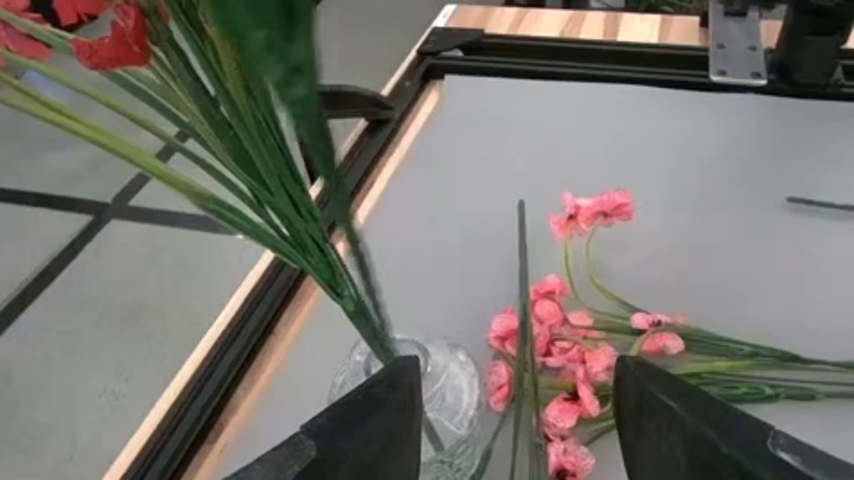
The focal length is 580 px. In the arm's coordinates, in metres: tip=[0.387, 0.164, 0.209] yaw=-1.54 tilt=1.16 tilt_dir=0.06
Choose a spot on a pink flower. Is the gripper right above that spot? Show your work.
Pink flower: at (563, 378)
Spot straight below the gripper: below the image
Offset right in the image ≈ 0.032 m
Offset up in the image ≈ 0.136 m
Image right, in the arm's axes = (cos(yaw), sin(yaw)) = (cos(-1.54), sin(-1.54)) = (0.031, -1.000)
Image up, in the arm's axes = (-sin(yaw), cos(yaw)) = (1.000, 0.031)
Move = offset right * image right + offset up * image up = 0.032 * (0.031, -1.000) + 0.136 * (1.000, 0.031) = (0.137, -0.028) m
Goal = tip + move = (0.387, 0.164) + (0.137, -0.028) = (0.524, 0.136) m
Distance to move = sqrt(0.137^2 + (-0.028)^2) = 0.140 m
Lined up (within 0.02 m)? 0.140 >= 0.02, so no
